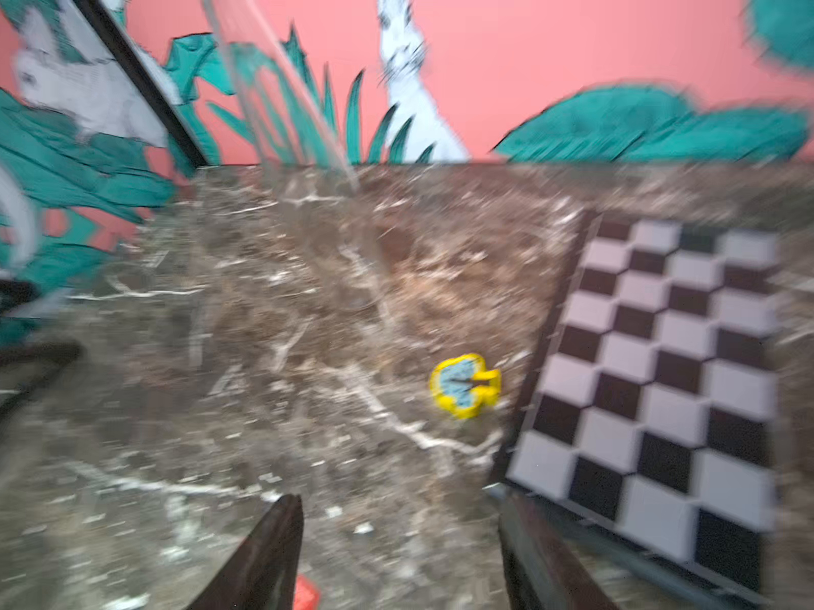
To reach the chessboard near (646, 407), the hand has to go right.
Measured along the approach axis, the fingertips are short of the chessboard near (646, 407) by 0.120 meters.
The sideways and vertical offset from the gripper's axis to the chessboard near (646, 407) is 0.169 meters to the right and 0.070 meters down.
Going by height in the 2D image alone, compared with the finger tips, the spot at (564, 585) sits lower.
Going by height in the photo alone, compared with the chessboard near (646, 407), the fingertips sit lower.
